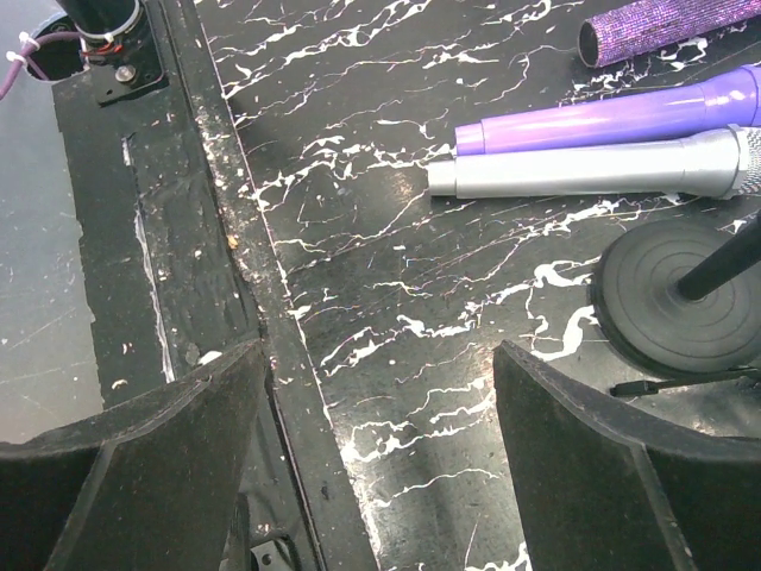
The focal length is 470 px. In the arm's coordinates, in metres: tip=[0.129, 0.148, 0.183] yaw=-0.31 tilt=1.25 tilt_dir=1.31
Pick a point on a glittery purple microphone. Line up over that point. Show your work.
Glittery purple microphone: pixel (643, 26)
Where the gripper would land: (411, 417)
Gap right in the picture: about 0.187 m
Gap up in the picture: about 0.285 m
Picture right, in the arm's axes = (cos(yaw), sin(yaw)) = (cos(-0.31), sin(-0.31)) = (0.952, -0.305)
Picture up, in the arm's axes = (-sin(yaw), cos(yaw)) = (0.305, 0.952)
Move = gap right * picture right + gap up * picture up = 0.187 * (0.952, -0.305) + 0.285 * (0.305, 0.952) = (0.265, 0.214) m
Goal = tip + move = (0.129, 0.148) + (0.265, 0.214) = (0.394, 0.362) m
Distance to move = sqrt(0.265^2 + 0.214^2) = 0.341 m
Already lined up (within 0.02 m)? 0.341 >= 0.02, so no
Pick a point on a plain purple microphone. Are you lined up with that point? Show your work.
Plain purple microphone: pixel (719, 101)
Where the gripper would land: (411, 417)
Gap right in the picture: about 0.219 m
Gap up in the picture: about 0.204 m
Picture right, in the arm's axes = (cos(yaw), sin(yaw)) = (cos(-0.31), sin(-0.31)) = (0.952, -0.305)
Picture up, in the arm's axes = (-sin(yaw), cos(yaw)) = (0.305, 0.952)
Move = gap right * picture right + gap up * picture up = 0.219 * (0.952, -0.305) + 0.204 * (0.305, 0.952) = (0.271, 0.127) m
Goal = tip + move = (0.129, 0.148) + (0.271, 0.127) = (0.400, 0.275) m
Distance to move = sqrt(0.271^2 + 0.127^2) = 0.299 m
Lined up (within 0.02 m)? 0.299 >= 0.02, so no
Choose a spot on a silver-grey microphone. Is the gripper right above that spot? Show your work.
Silver-grey microphone: pixel (711, 163)
Where the gripper would land: (411, 417)
Gap right in the picture: about 0.203 m
Gap up in the picture: about 0.153 m
Picture right, in the arm's axes = (cos(yaw), sin(yaw)) = (cos(-0.31), sin(-0.31)) = (0.952, -0.305)
Picture up, in the arm's axes = (-sin(yaw), cos(yaw)) = (0.305, 0.952)
Move = gap right * picture right + gap up * picture up = 0.203 * (0.952, -0.305) + 0.153 * (0.305, 0.952) = (0.240, 0.084) m
Goal = tip + move = (0.129, 0.148) + (0.240, 0.084) = (0.369, 0.232) m
Distance to move = sqrt(0.240^2 + 0.084^2) = 0.254 m
Lined up (within 0.02 m)? 0.254 >= 0.02, so no
